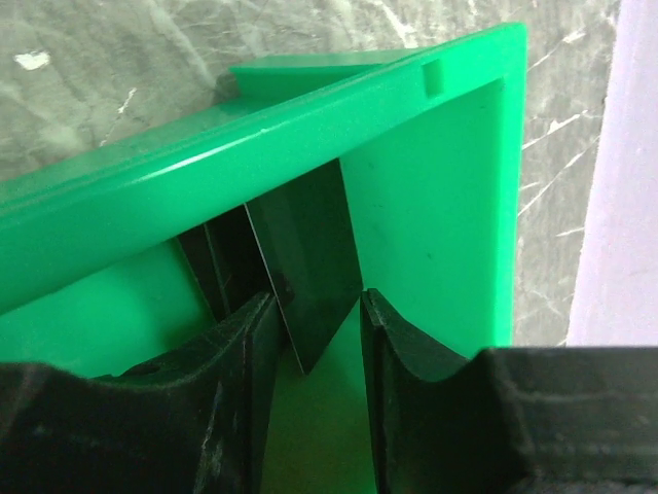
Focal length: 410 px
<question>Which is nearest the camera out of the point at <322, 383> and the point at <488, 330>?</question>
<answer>point at <488, 330></answer>
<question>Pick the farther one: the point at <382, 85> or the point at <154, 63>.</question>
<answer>point at <154, 63></answer>
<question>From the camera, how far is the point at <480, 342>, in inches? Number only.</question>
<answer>5.7</answer>
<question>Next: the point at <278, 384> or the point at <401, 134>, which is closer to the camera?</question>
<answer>point at <401, 134></answer>
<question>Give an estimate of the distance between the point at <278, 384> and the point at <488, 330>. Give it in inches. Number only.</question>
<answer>3.3</answer>
